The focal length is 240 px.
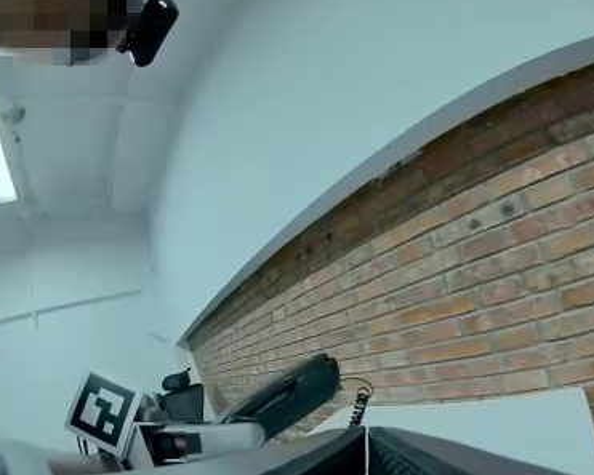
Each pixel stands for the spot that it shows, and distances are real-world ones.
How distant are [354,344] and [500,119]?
0.76m

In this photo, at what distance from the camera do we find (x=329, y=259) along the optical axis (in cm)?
81.8

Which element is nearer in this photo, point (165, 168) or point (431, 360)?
point (431, 360)

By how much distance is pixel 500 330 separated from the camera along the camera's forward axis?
1.255ft

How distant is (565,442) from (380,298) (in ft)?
1.85

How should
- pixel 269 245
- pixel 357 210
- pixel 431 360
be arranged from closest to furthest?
pixel 431 360 → pixel 357 210 → pixel 269 245

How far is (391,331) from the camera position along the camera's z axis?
61.6cm

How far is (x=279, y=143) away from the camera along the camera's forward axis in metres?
0.81

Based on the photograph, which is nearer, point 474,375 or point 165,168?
point 474,375

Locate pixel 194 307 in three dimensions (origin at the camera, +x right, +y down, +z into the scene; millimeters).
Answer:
(-698, 435, 1597)

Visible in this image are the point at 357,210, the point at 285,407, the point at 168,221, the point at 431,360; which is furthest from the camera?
the point at 168,221

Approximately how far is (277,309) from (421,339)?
67.6 cm

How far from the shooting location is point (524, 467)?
0.100ft

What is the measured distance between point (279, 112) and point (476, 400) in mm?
1044

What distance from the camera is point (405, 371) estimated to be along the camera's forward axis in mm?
566

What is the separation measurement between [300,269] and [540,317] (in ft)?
2.59

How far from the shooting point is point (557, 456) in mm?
120

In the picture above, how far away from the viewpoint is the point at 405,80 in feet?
1.54

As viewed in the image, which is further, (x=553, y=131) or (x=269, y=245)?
(x=269, y=245)

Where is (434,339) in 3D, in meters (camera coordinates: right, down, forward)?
(0.346, 0.255, 0.509)

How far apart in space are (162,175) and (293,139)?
192.7 centimetres

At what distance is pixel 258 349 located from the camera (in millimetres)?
1231

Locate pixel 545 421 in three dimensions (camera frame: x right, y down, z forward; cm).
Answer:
(44.0, 32.2, 20.1)
